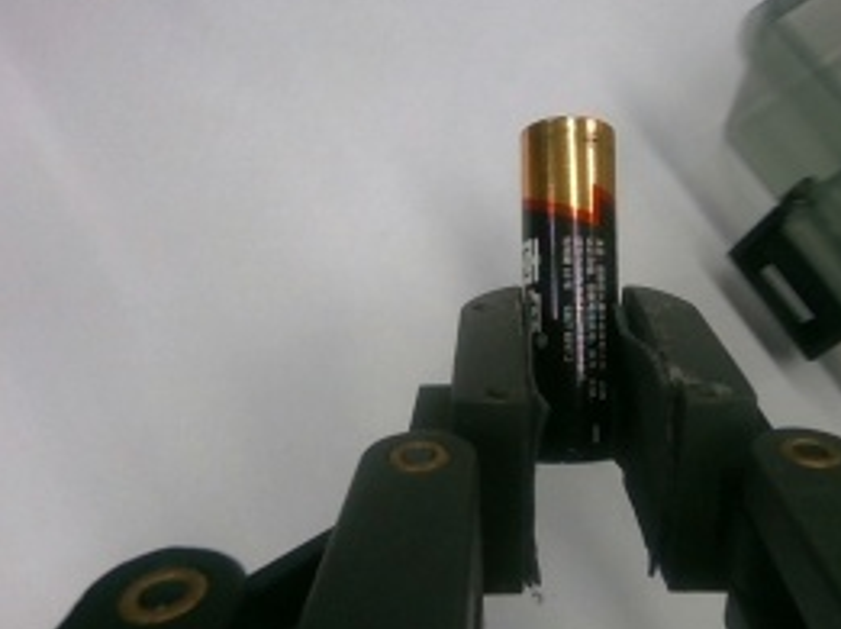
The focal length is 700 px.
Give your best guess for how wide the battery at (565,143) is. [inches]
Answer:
0.5 in
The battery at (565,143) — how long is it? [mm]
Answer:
51 mm
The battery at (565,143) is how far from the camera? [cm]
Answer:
10.3 cm
